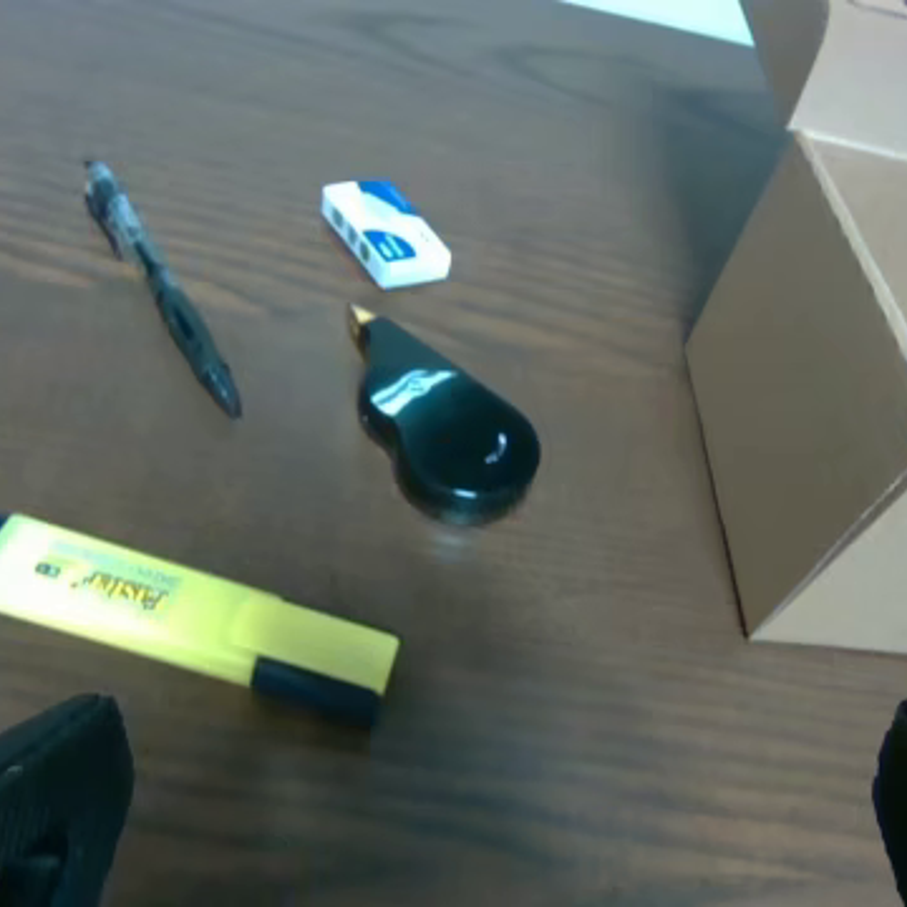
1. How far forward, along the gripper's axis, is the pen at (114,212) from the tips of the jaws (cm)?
Roughly 24.1cm
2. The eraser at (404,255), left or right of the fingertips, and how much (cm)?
3.6cm to the left
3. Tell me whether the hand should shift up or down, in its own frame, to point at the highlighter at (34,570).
Down
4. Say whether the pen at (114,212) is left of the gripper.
Yes
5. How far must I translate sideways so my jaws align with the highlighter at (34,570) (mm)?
117mm to the left
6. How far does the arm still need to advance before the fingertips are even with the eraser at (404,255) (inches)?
Roughly 9.6in
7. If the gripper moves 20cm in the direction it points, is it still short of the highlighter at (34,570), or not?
No
